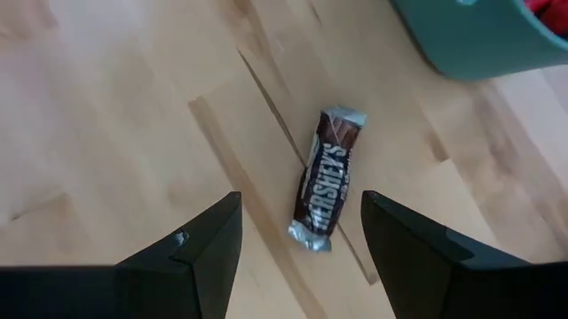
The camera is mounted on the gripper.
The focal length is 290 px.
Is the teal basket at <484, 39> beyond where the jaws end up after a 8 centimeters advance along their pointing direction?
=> no
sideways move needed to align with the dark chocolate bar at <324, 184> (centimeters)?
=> right 1.3 centimeters
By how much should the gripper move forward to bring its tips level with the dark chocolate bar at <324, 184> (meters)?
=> 0.055 meters
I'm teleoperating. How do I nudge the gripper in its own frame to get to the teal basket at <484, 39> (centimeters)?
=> right 8.5 centimeters; up 6.0 centimeters; forward 5.1 centimeters
